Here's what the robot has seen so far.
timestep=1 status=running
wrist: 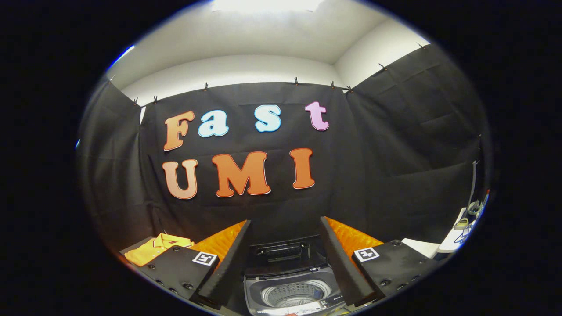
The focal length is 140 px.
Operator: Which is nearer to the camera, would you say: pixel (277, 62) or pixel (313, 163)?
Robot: Pixel (313, 163).
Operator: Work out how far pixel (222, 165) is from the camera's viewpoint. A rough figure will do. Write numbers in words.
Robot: Eighty-seven centimetres.
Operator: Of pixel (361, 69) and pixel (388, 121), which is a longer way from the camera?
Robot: Pixel (361, 69).
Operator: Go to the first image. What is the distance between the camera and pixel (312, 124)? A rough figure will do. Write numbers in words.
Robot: One hundred seven centimetres.
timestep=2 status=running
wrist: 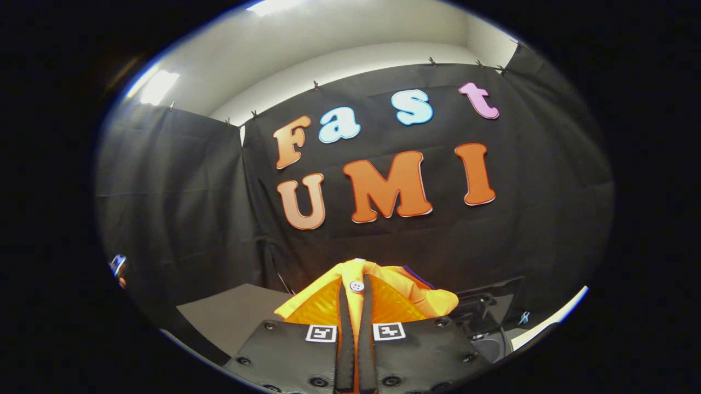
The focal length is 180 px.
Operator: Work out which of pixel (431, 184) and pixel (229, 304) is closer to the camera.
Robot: Pixel (229, 304).
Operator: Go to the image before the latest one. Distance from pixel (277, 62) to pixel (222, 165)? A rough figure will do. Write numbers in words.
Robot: One hundred eighty-four centimetres.
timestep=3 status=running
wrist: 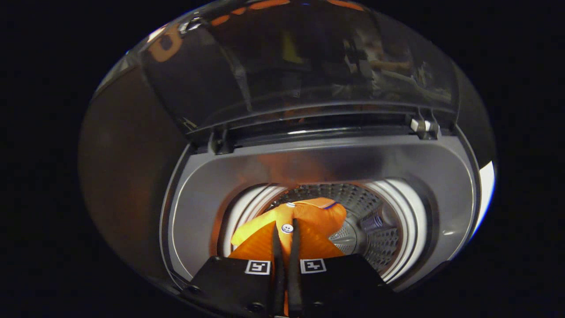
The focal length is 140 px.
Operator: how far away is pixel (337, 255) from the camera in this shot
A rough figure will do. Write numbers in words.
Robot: Seven centimetres.
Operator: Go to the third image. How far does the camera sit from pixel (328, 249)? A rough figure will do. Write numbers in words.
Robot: Eight centimetres.
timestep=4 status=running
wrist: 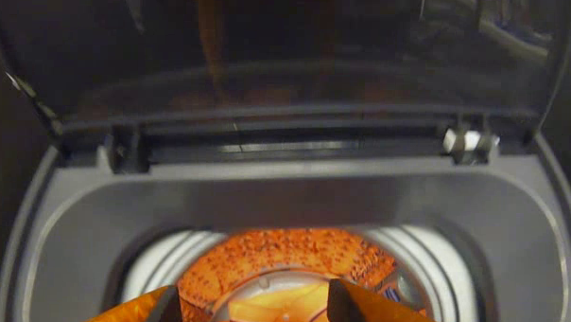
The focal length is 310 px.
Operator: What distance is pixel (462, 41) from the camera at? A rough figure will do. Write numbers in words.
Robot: Eighteen centimetres.
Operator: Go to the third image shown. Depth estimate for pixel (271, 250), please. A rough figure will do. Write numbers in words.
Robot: Eight centimetres.
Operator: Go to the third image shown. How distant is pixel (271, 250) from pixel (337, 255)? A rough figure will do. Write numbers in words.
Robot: Five centimetres.
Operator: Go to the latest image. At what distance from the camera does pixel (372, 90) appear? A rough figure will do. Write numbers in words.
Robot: Twenty-one centimetres.
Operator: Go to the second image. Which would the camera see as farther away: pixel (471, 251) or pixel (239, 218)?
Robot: Pixel (239, 218).
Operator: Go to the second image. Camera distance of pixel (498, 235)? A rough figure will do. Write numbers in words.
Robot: Sixty centimetres.
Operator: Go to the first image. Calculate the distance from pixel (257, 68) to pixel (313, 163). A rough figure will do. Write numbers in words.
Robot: One hundred fifty-eight centimetres.
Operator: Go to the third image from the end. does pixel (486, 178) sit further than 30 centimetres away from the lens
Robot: Yes.
